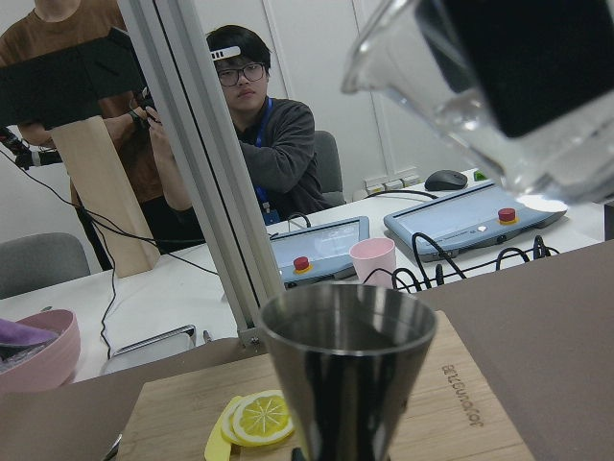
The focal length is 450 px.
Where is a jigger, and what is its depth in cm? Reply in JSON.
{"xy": [345, 370], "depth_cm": 9.3}
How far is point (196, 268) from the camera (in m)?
1.085
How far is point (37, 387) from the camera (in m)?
0.675
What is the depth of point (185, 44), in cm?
40.3
